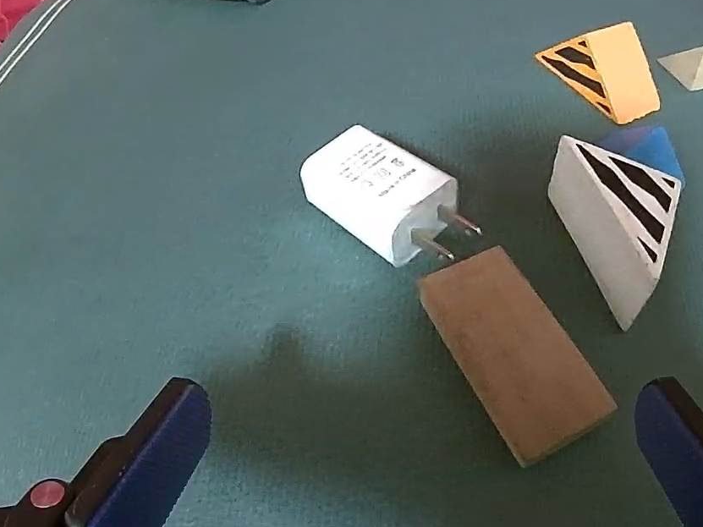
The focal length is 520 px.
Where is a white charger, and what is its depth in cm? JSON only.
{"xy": [377, 194], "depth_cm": 15.4}
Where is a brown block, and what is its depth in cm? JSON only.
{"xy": [519, 355], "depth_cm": 13.1}
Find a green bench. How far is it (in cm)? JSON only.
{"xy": [85, 228], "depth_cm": 17.5}
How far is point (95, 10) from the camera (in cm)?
30.1
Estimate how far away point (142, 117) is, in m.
0.22
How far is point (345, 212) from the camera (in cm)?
16.0
